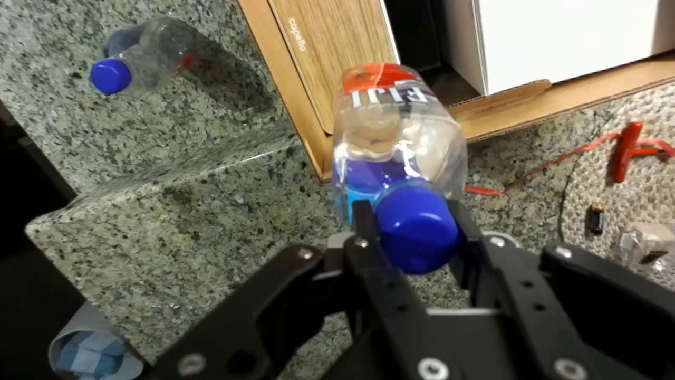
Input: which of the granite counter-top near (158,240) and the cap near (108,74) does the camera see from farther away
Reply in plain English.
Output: The granite counter-top sits farther back.
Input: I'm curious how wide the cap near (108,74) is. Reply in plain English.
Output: The cap near (108,74): about 1.4 inches.
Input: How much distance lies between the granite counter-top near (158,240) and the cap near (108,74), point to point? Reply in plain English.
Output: The distance is about 10.2 inches.
